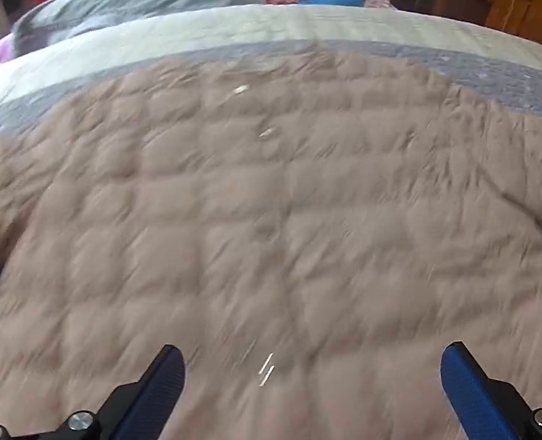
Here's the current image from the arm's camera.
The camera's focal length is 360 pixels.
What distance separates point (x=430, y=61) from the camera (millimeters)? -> Depth: 449 millimeters.
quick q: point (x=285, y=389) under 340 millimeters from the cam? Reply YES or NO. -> YES
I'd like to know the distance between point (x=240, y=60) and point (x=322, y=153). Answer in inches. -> Estimated: 7.5 inches.
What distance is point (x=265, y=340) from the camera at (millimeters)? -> I'd say 200 millimeters.
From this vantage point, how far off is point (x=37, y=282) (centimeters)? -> Depth: 21.6 centimeters.
